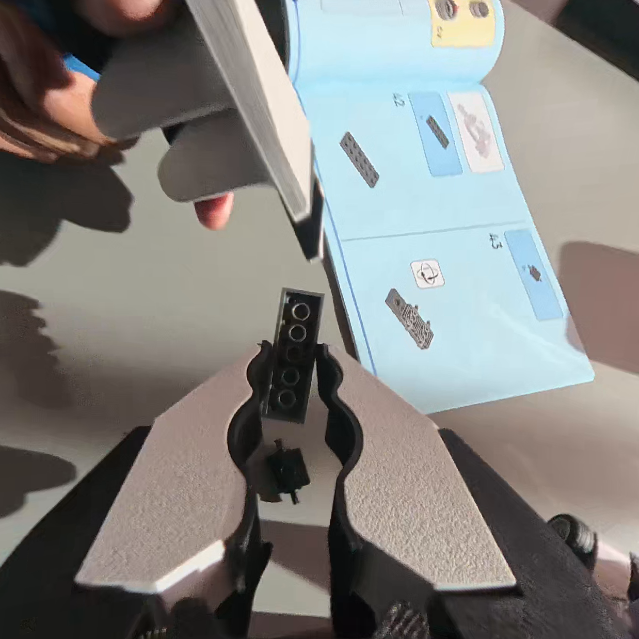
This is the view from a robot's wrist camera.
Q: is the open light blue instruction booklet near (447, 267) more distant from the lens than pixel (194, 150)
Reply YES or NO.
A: YES.
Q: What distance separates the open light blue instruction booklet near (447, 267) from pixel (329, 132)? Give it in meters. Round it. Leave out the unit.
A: 0.10
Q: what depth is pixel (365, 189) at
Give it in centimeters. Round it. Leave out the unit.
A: 24
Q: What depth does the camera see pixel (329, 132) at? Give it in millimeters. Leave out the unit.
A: 251
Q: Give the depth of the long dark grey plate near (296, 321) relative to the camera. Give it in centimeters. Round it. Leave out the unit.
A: 15
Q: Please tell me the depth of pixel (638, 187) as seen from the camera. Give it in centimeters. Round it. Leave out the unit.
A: 29
